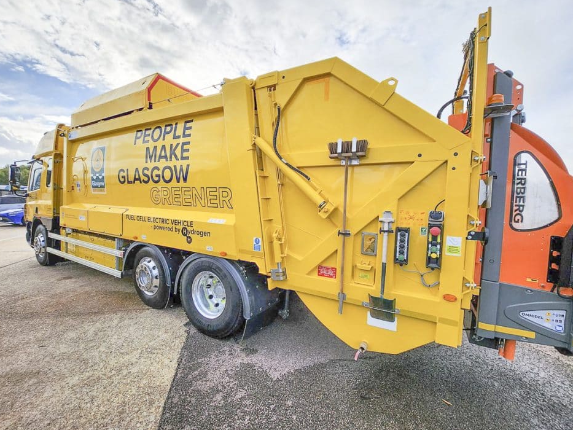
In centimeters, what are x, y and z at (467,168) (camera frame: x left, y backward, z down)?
(-134, -207, -34)

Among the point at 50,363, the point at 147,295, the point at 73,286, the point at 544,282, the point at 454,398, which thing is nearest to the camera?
the point at 544,282

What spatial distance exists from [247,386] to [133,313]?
8.09 feet

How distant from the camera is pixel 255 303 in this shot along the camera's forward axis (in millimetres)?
3246

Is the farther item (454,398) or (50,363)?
(50,363)

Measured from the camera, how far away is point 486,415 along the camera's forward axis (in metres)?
2.29

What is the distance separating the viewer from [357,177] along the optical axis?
2.50 metres

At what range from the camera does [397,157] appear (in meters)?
2.30

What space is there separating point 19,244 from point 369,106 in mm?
13371

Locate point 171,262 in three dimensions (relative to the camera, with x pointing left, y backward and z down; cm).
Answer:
(167, -405, 68)

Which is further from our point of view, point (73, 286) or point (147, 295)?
point (73, 286)

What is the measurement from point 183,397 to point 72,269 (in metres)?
5.92

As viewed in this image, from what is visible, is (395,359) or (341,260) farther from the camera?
(395,359)

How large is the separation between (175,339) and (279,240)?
1879mm

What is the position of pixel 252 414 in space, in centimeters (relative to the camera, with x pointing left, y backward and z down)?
(28, -232, 164)

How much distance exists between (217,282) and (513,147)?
10.6 ft

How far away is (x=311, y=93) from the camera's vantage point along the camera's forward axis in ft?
8.56

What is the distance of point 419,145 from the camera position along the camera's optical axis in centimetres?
221

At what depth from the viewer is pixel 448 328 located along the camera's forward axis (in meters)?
2.25

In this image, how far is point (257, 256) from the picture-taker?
3.03 meters

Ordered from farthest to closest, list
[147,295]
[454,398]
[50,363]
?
[147,295], [50,363], [454,398]

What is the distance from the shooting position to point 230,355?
311cm

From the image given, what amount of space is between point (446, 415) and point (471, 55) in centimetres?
293
